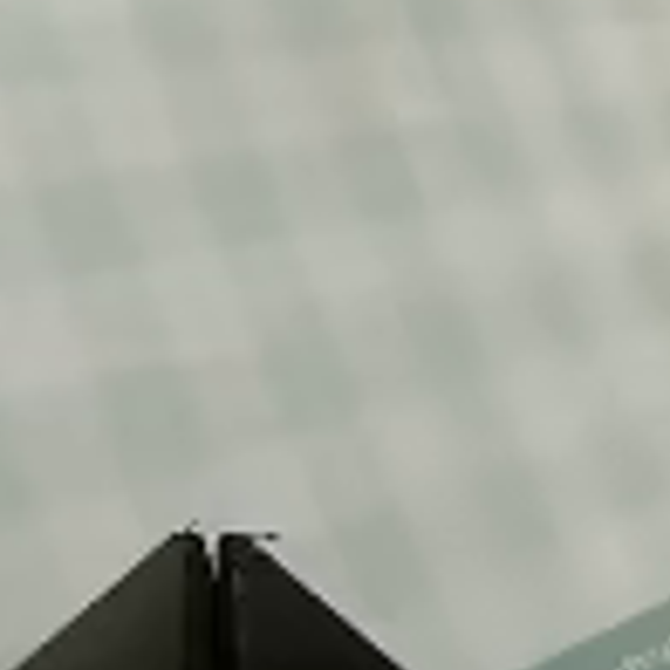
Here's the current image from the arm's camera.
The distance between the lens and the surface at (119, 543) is 56.7 centimetres.
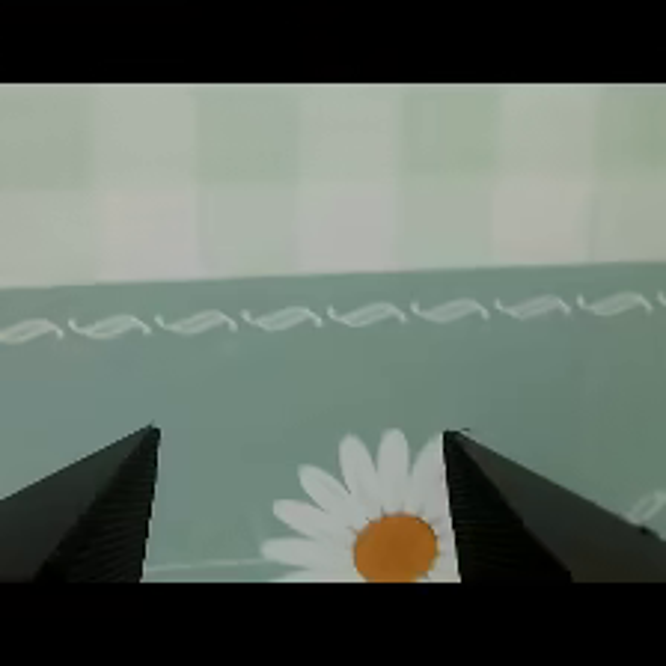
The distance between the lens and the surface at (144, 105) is 27.4 centimetres.
